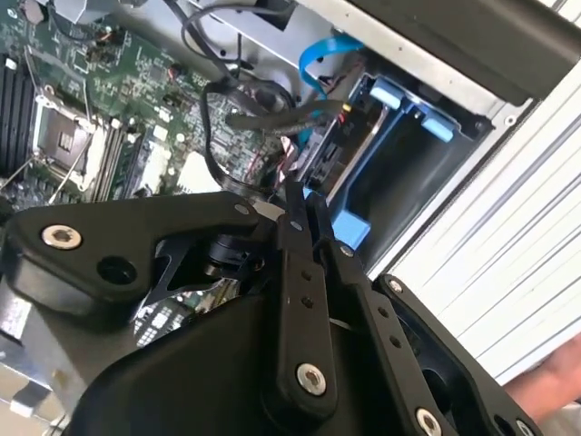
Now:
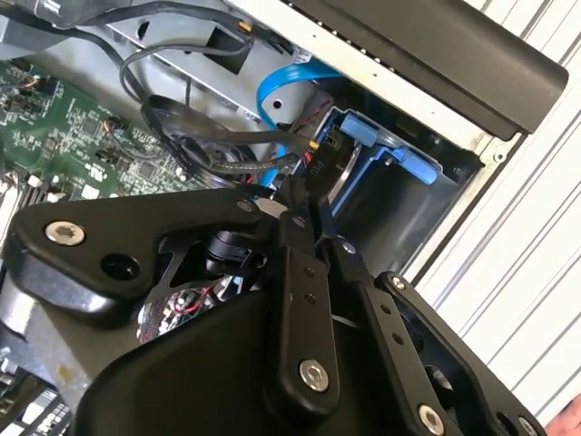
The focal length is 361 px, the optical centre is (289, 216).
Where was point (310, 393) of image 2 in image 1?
on the gripper
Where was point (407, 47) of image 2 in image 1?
[429, 23]
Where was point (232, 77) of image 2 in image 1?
[279, 34]
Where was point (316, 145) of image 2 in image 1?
[349, 108]
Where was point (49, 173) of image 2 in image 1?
[126, 115]
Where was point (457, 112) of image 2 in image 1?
[473, 81]
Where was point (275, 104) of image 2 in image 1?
[318, 59]
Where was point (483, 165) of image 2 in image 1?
[494, 128]
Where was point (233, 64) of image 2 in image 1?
[280, 21]
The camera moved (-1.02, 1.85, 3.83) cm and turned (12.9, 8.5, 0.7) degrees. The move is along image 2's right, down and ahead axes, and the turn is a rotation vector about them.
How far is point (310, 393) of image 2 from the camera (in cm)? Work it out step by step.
Match in image 1: it moves with the camera, so can't triangulate
Estimated depth ≈ 6.2 cm
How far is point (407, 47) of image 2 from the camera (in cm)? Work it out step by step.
Match in image 1: (429, 23)
Lens distortion: small
Without the rotation = (429, 23) rotated by (-12.9, -8.5, -0.7) degrees = (360, 122)
Parallax in y = 122 − 47 = 75 px
Pixels from centre = 122 − 216 = -94 px
Depth = (focal length × move down − pixels from centre × move ahead) / parallax = (361 × 1.85 − (-94) × 3.83) / 75 = (667.85 − (-360.02)) / 75 = 1027.87 / 75 = 13.7 cm
